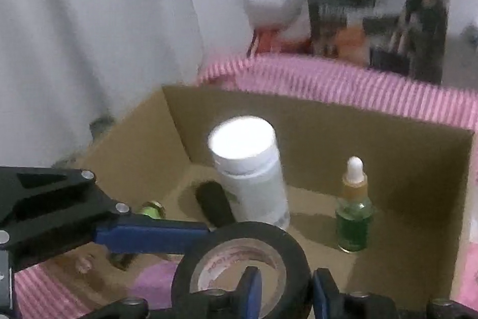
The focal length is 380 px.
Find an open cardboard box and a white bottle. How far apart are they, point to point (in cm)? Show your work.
Open cardboard box: at (416, 165), depth ≈ 30.4 cm
White bottle: at (246, 170), depth ≈ 29.3 cm
Offset across the image ≈ 13.8 cm
Depth offset = 30.4 − 29.3 = 1.1 cm
Straight-line distance = √(offset across the image² + depth offset²) = √(13.8² + 1.1²) = 13.8 cm
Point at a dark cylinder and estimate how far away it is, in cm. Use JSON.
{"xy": [213, 203], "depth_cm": 38.9}
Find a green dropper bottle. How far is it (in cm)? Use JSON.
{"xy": [355, 216], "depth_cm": 30.5}
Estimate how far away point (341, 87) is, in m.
0.478
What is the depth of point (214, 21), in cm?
142.7
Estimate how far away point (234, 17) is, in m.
1.386
